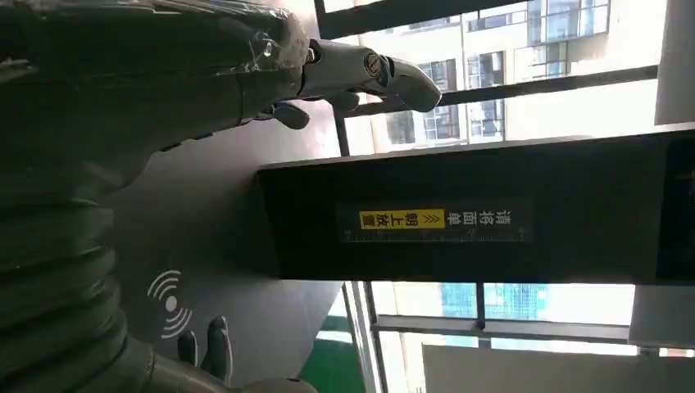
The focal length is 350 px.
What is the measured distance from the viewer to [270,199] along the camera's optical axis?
1.371ft

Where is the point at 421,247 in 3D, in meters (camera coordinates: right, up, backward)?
(0.072, -0.053, -0.372)

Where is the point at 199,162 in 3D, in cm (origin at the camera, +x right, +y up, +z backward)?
(-14.1, 3.2, -32.1)

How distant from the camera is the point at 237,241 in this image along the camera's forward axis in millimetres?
365

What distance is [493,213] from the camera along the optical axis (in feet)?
1.115

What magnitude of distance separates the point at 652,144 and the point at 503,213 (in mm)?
129

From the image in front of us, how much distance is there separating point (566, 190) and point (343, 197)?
8.45 inches

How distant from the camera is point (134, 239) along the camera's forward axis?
24.4cm

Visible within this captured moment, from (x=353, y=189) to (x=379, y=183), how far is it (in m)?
0.029

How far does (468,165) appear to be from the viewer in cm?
33.6

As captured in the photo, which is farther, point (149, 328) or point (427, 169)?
point (427, 169)

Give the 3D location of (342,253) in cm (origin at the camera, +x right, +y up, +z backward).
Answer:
(-1.3, -6.4, -40.4)

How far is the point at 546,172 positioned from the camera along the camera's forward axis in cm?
31.6

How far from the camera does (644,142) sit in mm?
288

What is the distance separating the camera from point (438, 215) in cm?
35.7

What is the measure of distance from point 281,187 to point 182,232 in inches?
5.42

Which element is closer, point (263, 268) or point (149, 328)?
point (149, 328)

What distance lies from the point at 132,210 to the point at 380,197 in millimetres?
223

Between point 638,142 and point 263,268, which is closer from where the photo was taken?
point 638,142

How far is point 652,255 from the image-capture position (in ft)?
1.002

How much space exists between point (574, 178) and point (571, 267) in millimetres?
86
